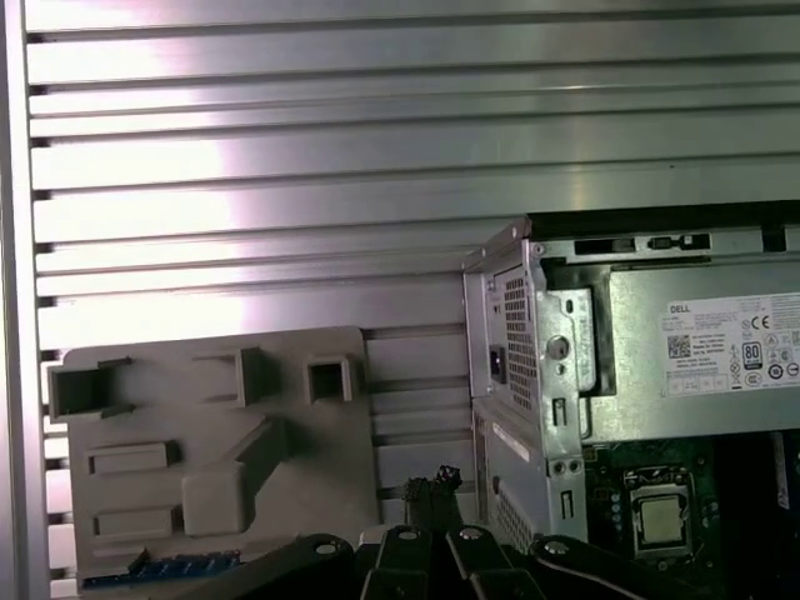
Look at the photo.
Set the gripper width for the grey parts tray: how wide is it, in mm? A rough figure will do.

about 154mm

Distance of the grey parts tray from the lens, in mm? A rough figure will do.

about 268mm

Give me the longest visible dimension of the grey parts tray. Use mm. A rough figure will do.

about 218mm

